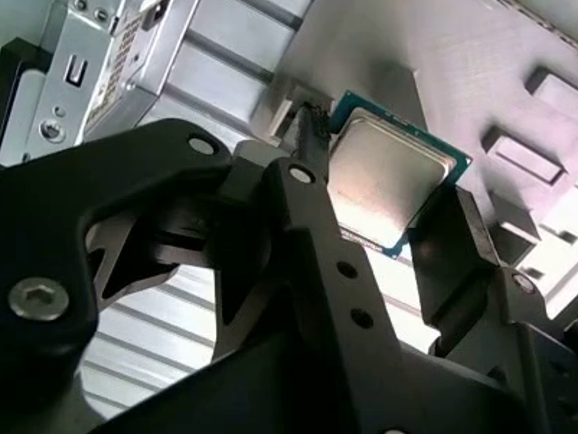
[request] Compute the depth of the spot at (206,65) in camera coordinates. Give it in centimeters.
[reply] 37
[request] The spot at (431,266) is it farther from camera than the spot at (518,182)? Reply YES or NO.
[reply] NO
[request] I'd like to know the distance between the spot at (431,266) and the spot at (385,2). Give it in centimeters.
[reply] 24
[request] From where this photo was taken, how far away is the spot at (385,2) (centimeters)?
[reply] 34
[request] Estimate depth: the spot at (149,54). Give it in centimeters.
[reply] 36
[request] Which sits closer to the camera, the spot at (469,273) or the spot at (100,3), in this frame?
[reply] spot at (469,273)
